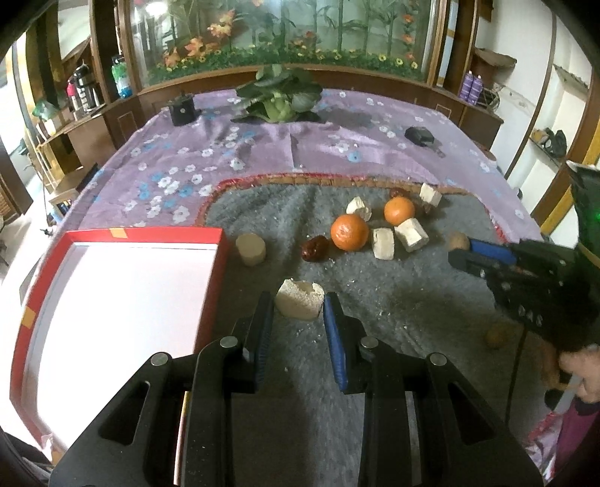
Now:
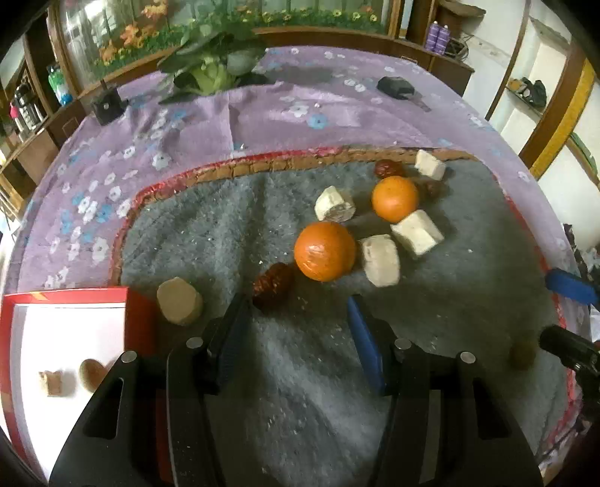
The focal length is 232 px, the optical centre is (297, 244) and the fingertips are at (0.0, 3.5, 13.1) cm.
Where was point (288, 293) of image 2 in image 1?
[323, 254]
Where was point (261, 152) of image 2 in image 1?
[314, 172]
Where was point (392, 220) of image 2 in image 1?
[395, 224]
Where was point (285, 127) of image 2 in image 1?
[331, 157]
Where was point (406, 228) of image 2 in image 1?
[403, 228]
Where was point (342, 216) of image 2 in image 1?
[363, 217]
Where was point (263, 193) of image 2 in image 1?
[313, 197]
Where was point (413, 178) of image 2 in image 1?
[415, 201]
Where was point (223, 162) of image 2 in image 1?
[288, 173]
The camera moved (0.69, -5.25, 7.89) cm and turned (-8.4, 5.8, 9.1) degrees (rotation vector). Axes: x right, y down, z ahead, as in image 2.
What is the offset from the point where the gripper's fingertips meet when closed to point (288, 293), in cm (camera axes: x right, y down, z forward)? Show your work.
In image 1: (323, 254)
Lens distortion: small
Corrected for the turn = (323, 254) rotated by (8.4, -5.8, -9.1) degrees = (298, 218)
Disparity in y = 218 - 293 = -75 px
Pixels from centre = 218 - 244 = -26 px
Depth = (focal length * move down - pixels from centre * move ahead) / disparity = (232 * (-5.25) - (-26) * 7.89) / (-75) = (-1218 - (-205.14)) / (-75) = -1012.86 / (-75) = 13.5 cm
Right of the camera = (x - centre x) * depth / focal length = (288 - 297) * 13.5 / 232 = -0.5 cm
Down from the camera = (y - centre y) * depth / focal length = (293 - 244) * 13.5 / 232 = 2.9 cm
From the fingertips = (right, down, depth) - fingertips = (-0.5, 2.9, 13.5) - (0.0, 3.5, 13.1) = (-0.5, -0.6, 0.4) cm
Between the fingers? maybe
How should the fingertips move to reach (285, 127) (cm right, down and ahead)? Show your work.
In image 1: (331, 157)
Lens distortion: too large to triangulate
Depth: about 22.3 cm
Right of the camera: about -1.3 cm
Down from the camera: about -12.5 cm
From the fingertips = (right, down, depth) - fingertips = (-1.3, -12.5, 22.3) - (0.0, 3.5, 13.1) = (-1.3, -16.0, 9.2) cm
Between the fingers? no
